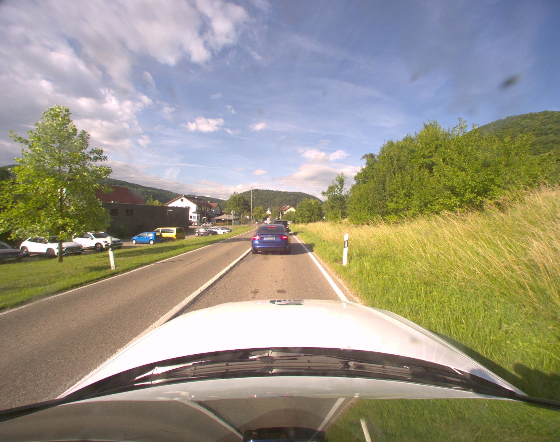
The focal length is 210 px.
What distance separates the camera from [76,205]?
1141 cm

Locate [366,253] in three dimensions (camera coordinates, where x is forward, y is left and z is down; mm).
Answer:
(7693, -3018, 1221)

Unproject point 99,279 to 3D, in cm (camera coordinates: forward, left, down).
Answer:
(572, 504, 160)

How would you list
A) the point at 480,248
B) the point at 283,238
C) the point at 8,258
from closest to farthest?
1. the point at 480,248
2. the point at 283,238
3. the point at 8,258

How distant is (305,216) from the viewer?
46.6m

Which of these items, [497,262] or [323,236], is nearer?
[497,262]

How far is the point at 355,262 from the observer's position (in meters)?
6.32

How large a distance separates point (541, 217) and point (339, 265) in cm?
509

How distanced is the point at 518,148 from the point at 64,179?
62.9 feet

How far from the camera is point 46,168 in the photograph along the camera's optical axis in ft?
32.1

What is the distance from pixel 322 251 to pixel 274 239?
2.16 m

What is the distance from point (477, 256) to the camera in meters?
4.33

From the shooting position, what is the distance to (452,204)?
9.19 metres

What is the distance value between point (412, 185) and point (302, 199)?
3749cm

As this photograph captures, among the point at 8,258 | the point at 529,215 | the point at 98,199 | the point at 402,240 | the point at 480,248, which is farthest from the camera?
the point at 8,258

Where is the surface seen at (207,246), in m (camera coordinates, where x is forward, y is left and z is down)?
(13.03, 4.76, 1.64)

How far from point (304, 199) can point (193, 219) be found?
43.1 meters

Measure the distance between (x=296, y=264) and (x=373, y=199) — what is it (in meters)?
10.0

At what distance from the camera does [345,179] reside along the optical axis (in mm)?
25579

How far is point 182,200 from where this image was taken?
77316mm

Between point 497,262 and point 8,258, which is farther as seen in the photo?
point 8,258

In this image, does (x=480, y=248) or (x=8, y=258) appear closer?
(x=480, y=248)

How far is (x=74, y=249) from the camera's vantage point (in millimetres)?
16452
